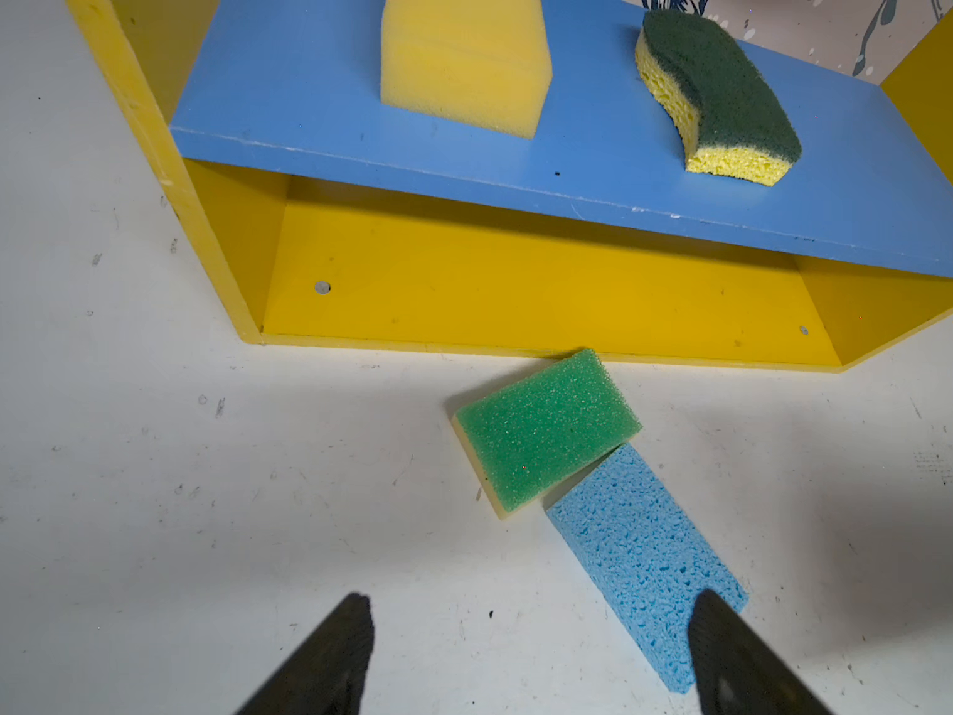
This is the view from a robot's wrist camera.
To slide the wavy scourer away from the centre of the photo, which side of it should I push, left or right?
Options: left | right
left
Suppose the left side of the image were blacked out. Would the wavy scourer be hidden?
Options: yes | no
no
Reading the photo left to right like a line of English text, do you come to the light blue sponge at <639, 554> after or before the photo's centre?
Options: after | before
after
